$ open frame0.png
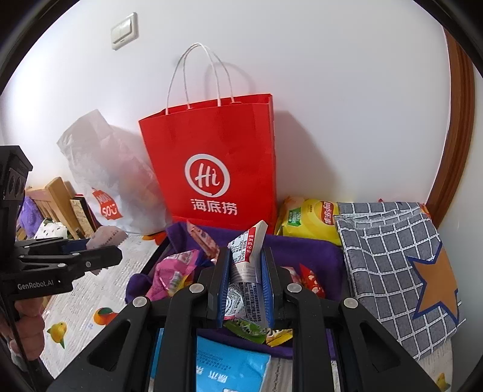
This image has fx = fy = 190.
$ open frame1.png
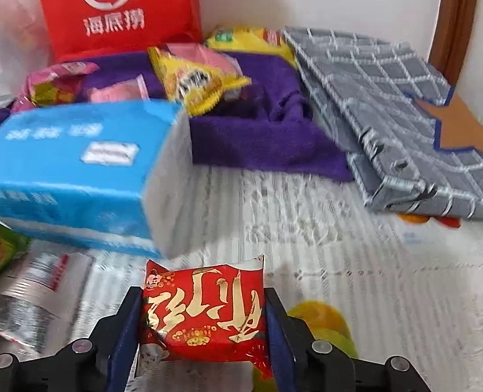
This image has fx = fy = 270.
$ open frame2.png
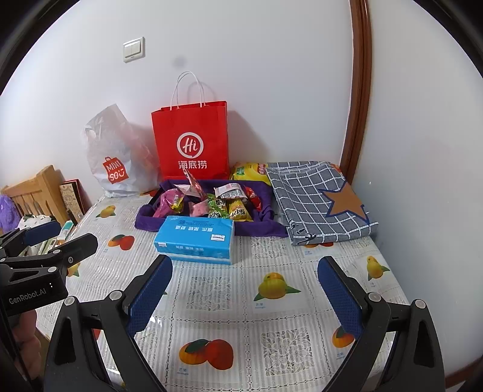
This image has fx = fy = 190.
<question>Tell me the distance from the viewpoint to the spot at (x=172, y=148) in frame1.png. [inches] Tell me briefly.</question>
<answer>Roughly 6 in from the viewpoint.</answer>
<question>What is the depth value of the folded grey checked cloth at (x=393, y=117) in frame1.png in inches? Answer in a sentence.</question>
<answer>It's roughly 10 in from the lens.</answer>
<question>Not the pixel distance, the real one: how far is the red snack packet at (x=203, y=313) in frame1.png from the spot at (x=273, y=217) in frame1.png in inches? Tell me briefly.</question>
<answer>approx 4 in</answer>
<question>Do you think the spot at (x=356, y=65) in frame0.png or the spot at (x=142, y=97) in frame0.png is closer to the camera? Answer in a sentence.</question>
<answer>That's the spot at (x=356, y=65) in frame0.png.</answer>
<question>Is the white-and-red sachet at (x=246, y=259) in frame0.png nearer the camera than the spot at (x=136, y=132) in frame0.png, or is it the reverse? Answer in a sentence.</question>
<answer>It's the white-and-red sachet at (x=246, y=259) in frame0.png.</answer>
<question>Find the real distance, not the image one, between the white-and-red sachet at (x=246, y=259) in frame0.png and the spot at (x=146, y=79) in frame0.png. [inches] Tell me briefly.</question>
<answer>Estimated: 18 in.</answer>
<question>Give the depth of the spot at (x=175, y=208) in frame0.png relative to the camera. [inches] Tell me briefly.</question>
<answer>Looks like 15 in.</answer>
